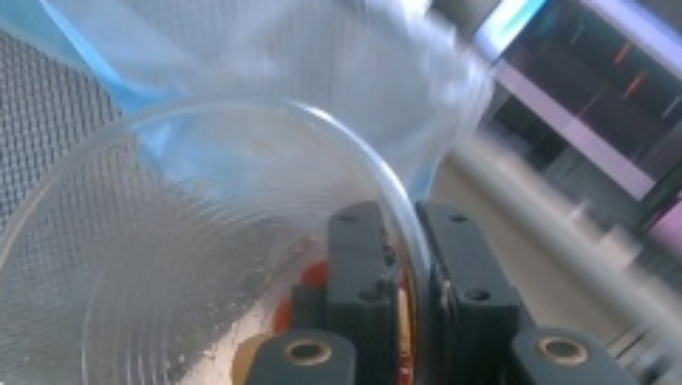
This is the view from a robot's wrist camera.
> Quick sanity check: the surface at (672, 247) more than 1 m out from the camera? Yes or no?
Yes
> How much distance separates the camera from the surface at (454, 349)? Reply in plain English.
The surface at (454, 349) sits 0.08 m from the camera.
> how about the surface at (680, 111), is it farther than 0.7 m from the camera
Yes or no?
Yes
